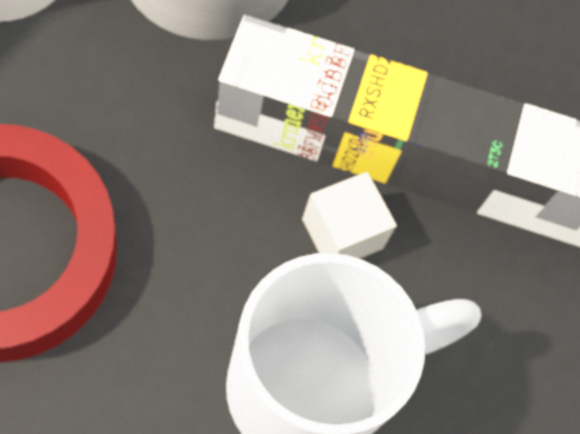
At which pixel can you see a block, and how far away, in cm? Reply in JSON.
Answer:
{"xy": [349, 219], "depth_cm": 43.6}

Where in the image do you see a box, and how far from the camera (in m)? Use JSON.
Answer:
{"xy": [439, 137], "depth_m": 0.437}

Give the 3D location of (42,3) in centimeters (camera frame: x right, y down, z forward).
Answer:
(-12.8, -11.1, 49.1)

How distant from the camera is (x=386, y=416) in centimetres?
35.0

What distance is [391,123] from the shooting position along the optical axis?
437 millimetres

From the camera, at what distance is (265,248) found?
0.46 meters

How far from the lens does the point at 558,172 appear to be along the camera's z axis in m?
0.44

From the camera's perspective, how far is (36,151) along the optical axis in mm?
437

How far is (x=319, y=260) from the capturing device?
1.216ft

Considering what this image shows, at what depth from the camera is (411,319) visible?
36.5 centimetres

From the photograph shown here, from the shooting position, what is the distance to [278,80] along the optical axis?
0.44 meters

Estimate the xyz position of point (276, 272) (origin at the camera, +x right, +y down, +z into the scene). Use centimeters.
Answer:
(-0.5, 2.2, 36.6)
